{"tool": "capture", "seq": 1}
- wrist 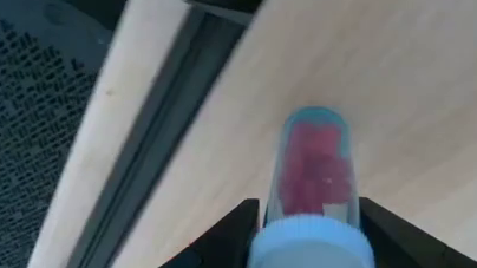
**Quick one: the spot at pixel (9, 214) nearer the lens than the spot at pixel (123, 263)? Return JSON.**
{"answer": false}

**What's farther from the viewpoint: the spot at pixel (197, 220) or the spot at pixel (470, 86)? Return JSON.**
{"answer": "spot at pixel (197, 220)"}

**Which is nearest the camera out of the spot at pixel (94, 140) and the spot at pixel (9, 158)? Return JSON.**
{"answer": "spot at pixel (94, 140)"}

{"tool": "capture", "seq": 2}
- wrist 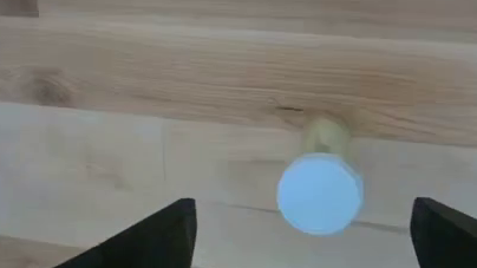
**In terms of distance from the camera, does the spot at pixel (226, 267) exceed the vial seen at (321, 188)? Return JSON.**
{"answer": true}

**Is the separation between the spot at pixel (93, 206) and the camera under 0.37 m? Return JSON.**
{"answer": true}

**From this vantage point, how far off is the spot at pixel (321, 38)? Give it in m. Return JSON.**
{"answer_m": 0.159}

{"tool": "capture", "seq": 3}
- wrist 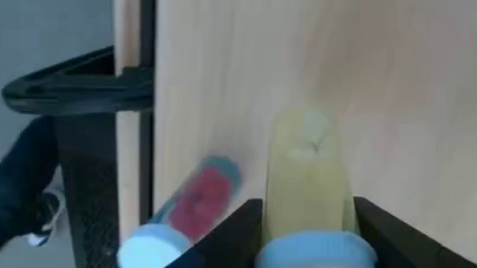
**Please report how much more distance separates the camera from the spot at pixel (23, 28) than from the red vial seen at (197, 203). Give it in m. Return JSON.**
{"answer_m": 0.967}

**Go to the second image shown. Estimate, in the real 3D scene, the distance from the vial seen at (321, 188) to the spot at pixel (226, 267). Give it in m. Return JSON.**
{"answer_m": 0.120}

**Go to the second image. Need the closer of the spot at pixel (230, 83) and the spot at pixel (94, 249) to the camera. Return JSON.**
{"answer": "spot at pixel (94, 249)"}

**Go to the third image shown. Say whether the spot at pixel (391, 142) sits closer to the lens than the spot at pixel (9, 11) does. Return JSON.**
{"answer": true}

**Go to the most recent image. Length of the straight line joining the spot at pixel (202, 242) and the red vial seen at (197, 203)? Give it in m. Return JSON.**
{"answer_m": 0.071}

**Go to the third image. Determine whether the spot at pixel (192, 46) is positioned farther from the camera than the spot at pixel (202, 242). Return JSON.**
{"answer": true}

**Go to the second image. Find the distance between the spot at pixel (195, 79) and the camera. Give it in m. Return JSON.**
{"answer_m": 0.180}

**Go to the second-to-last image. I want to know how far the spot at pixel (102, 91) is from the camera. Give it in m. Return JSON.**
{"answer_m": 0.195}

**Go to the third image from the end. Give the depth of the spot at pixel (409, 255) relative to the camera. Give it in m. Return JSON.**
{"answer_m": 0.066}

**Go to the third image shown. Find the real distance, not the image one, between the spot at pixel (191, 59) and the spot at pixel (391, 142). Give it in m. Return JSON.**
{"answer_m": 0.087}

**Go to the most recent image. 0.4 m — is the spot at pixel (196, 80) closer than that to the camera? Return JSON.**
{"answer": true}

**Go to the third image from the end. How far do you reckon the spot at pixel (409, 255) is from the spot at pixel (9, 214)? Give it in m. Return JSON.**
{"answer_m": 0.709}

